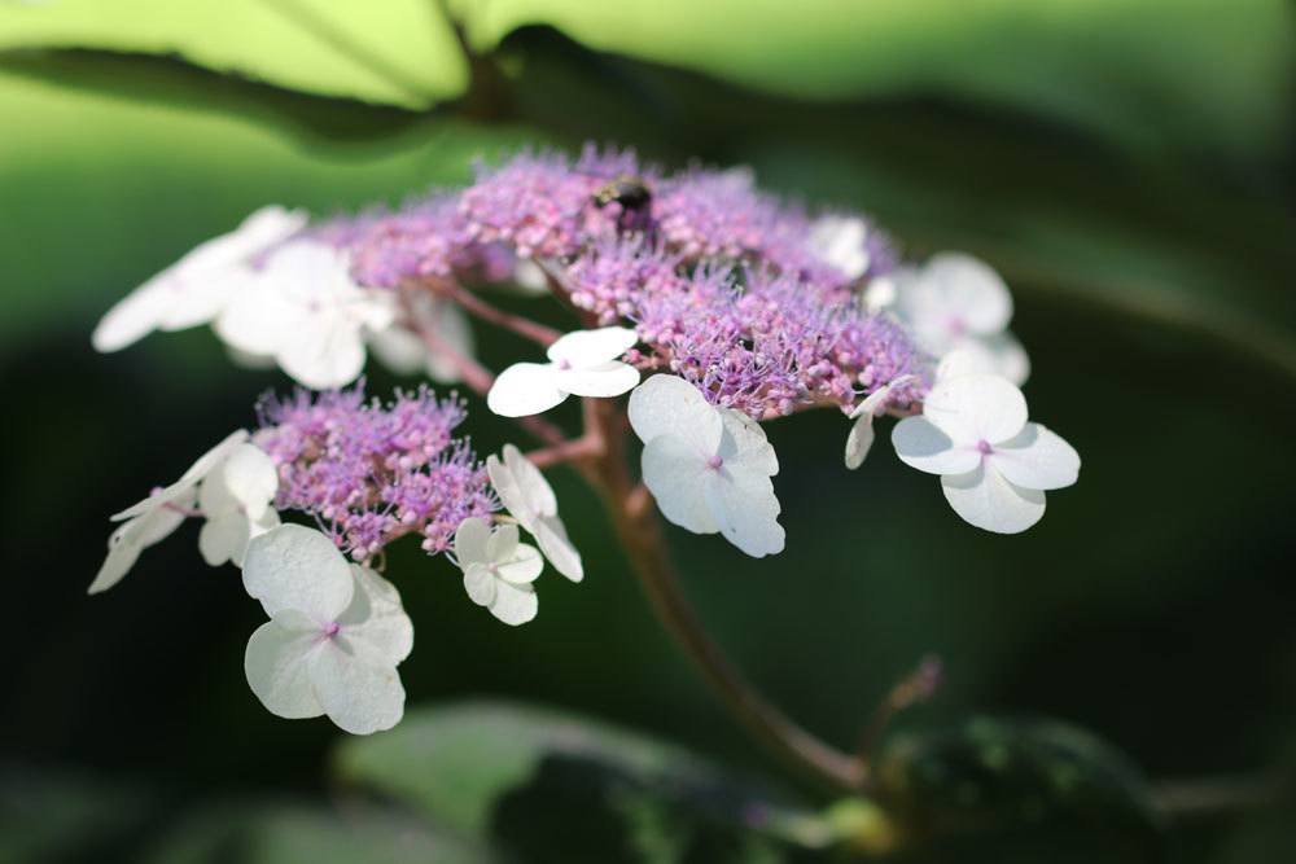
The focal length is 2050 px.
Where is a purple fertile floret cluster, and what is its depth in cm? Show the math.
Location: (665, 275)
Endpoints: (370, 216), (925, 360)
Size in pixels = √((925 − 370)² + (360 − 216)²) = 573 px
Physical size ≈ 7.5 cm
Depth = focal length × physical size / size in pixels = 2050 × 7.5 / 573 = 26.8 cm
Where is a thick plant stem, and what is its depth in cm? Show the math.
Location: (691, 630)
Endpoints: (586, 400), (831, 789)
Size in pixels = √((831 − 586)² + (789 − 400)²) = 460 px
Physical size ≈ 6.6 cm
Depth = focal length × physical size / size in pixels = 2050 × 6.6 / 460 = 29.4 cm
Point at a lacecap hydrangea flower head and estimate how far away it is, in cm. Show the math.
Location: (635, 364)
Endpoints: (122, 512), (1008, 310)
Size in pixels = √((1008 − 122)² + (512 − 310)²) = 909 px
Physical size ≈ 11.2 cm
Depth = focal length × physical size / size in pixels = 2050 × 11.2 / 909 = 25.3 cm
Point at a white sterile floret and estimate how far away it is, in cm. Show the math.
Location: (197, 281)
Endpoints: (96, 349), (301, 211)
Size in pixels = √((301 − 96)² + (349 − 211)²) = 247 px
Physical size ≈ 3.6 cm
Depth = focal length × physical size / size in pixels = 2050 × 3.6 / 247 = 29.9 cm
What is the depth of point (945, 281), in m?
0.316
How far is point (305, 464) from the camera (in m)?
0.256
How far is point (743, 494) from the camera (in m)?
0.233
